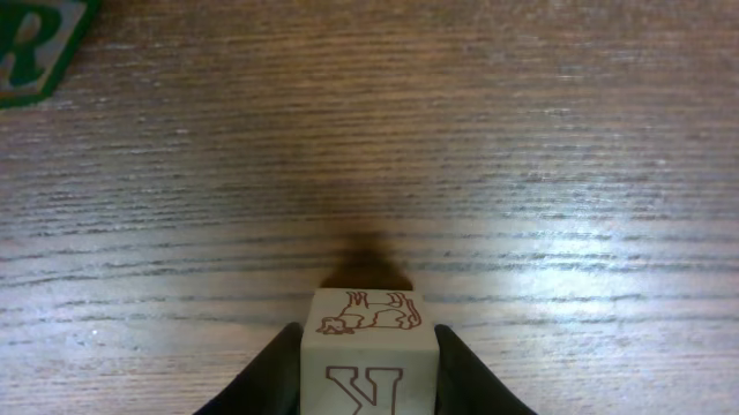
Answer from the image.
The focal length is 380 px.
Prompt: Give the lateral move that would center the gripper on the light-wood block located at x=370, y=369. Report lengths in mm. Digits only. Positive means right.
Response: +1

